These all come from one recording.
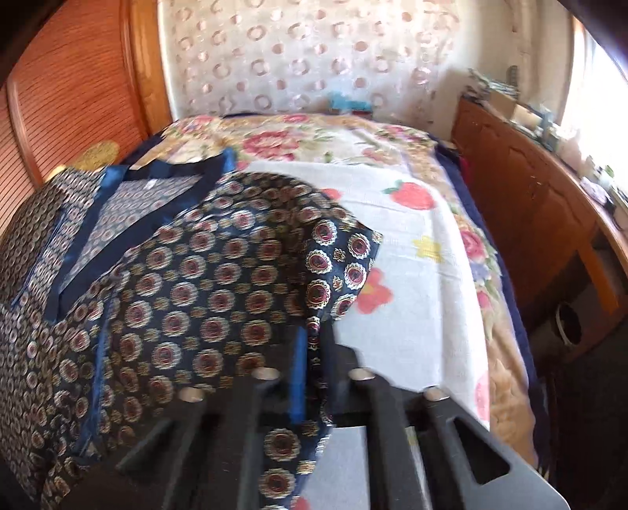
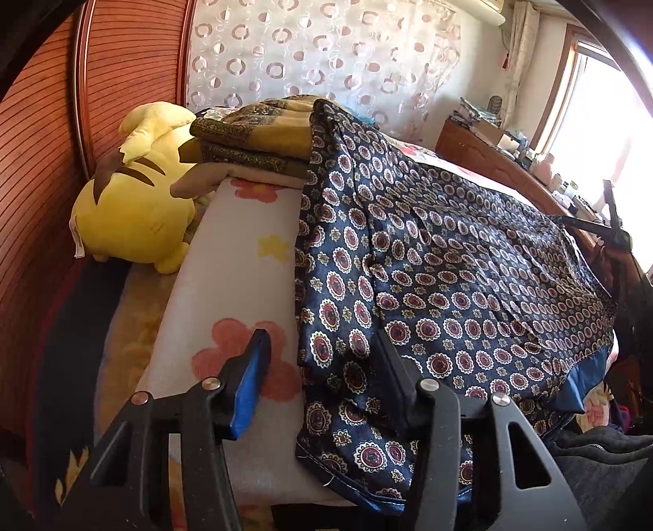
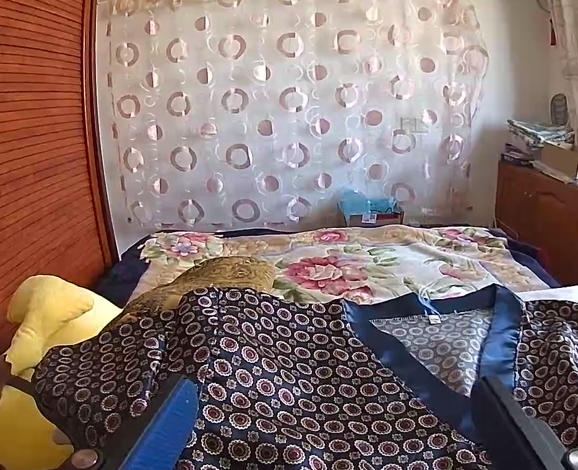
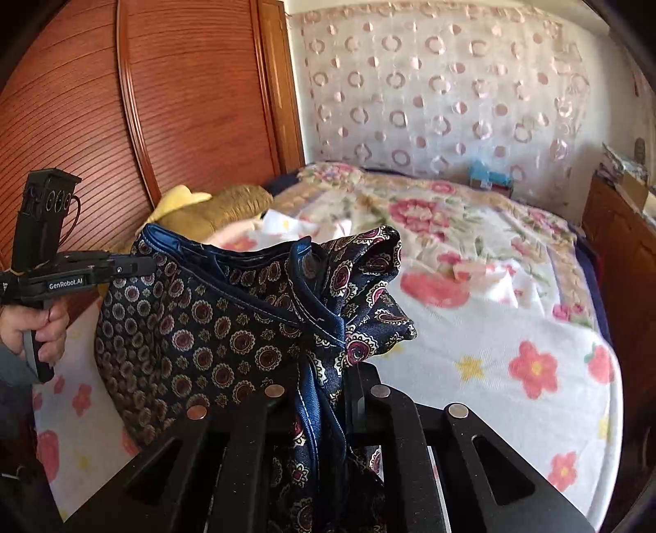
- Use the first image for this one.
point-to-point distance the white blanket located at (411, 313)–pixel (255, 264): 11.2 cm.
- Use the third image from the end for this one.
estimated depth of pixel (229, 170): 21.4 cm.
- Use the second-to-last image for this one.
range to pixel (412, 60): 197.7 cm.
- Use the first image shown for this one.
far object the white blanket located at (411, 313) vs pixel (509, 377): Pixel (509, 377).
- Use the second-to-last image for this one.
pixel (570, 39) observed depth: 155.7 cm.
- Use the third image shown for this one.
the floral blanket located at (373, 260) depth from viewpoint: 129.6 cm.
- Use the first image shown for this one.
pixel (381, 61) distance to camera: 130.1 cm.
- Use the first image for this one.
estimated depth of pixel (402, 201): 23.8 cm.
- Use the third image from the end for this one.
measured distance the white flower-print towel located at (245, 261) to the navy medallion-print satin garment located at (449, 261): 15.2 cm.
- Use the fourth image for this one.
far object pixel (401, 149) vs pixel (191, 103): Pixel (401, 149).
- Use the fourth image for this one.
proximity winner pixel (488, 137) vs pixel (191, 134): Pixel (191, 134).
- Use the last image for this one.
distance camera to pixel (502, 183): 137.6 cm.
